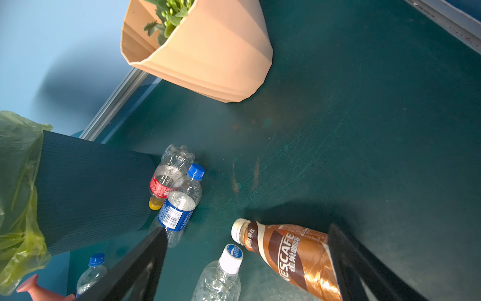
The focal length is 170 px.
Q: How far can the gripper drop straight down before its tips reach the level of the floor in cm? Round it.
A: About 17 centimetres
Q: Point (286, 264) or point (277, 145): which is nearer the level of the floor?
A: Point (277, 145)
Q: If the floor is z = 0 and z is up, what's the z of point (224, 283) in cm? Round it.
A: About 4 centimetres
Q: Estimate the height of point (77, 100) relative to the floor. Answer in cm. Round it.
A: About 14 centimetres
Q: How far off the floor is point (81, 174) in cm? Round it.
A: About 15 centimetres
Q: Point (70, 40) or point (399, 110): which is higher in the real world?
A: Point (70, 40)
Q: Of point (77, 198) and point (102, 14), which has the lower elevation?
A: Point (77, 198)
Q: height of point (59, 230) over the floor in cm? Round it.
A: About 17 centimetres
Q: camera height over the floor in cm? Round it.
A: About 26 centimetres
